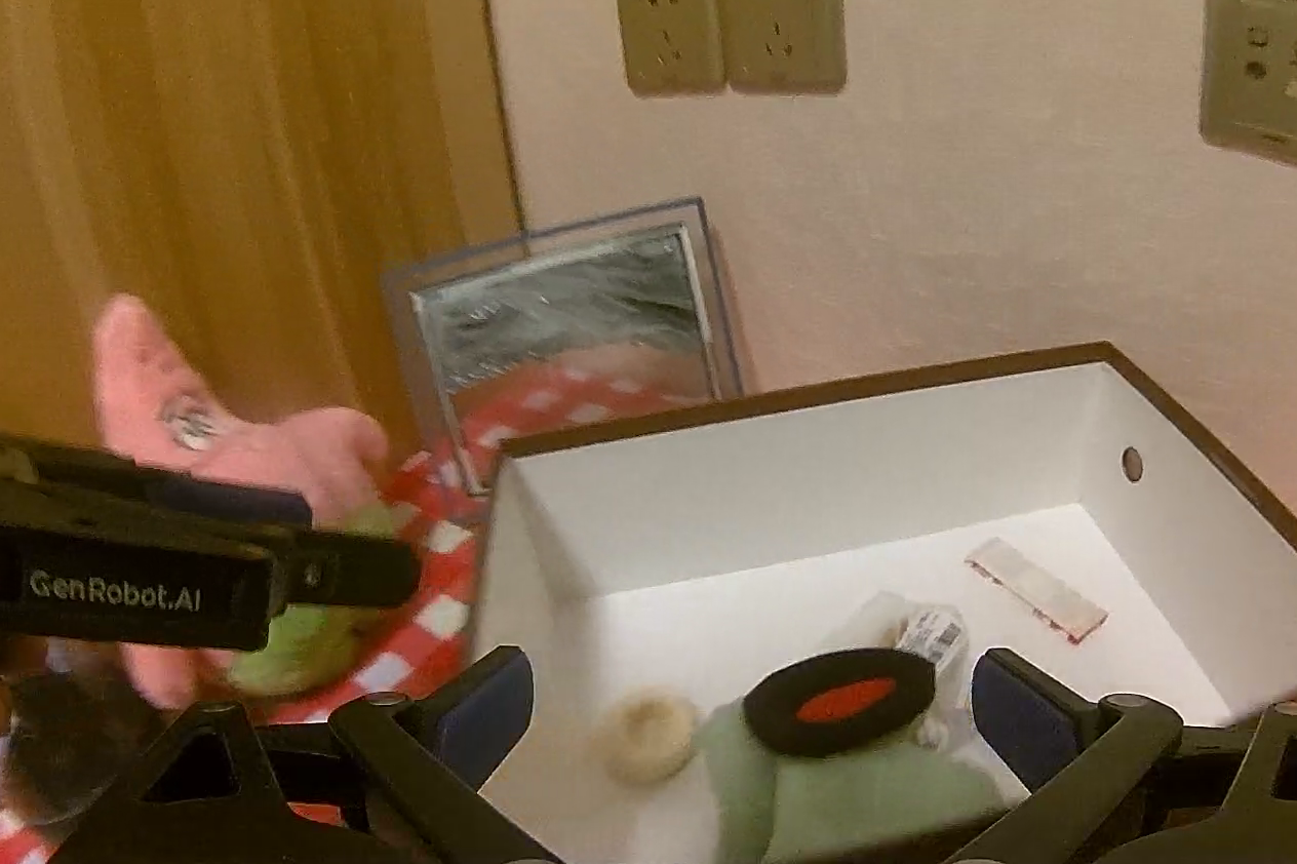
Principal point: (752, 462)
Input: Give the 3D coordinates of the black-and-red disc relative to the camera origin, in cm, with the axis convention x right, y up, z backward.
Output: [3.3, -9.7, -31.4]
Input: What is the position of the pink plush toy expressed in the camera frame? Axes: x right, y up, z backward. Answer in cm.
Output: [-33.7, 3.5, -34.1]
